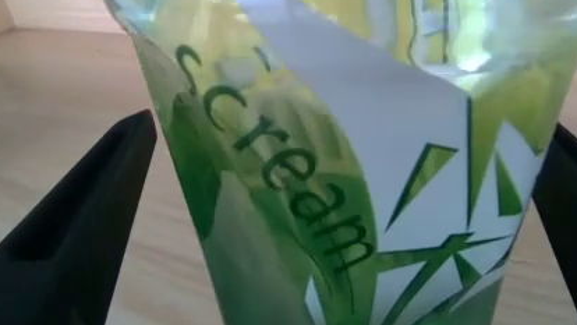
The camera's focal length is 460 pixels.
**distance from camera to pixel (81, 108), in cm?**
35.1

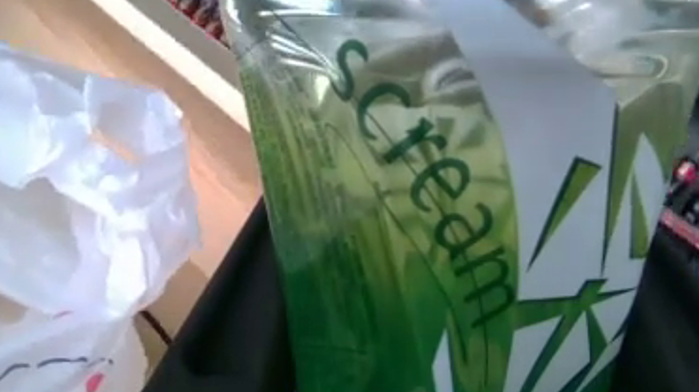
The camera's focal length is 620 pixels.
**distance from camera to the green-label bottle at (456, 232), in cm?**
7.1

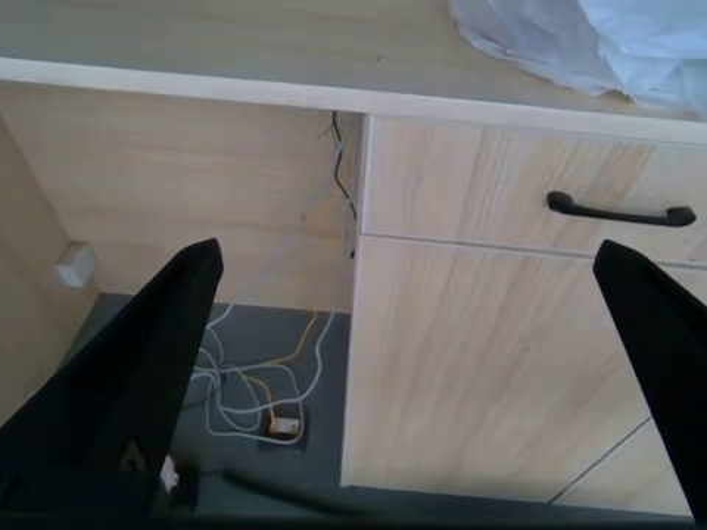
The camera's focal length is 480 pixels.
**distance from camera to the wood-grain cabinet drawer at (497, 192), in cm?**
42.4

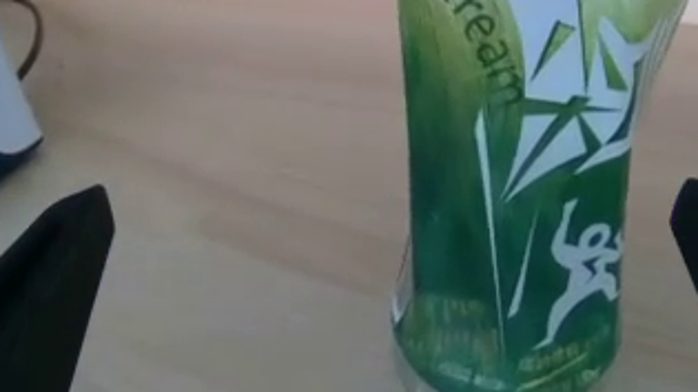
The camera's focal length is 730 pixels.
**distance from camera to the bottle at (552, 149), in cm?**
16.1

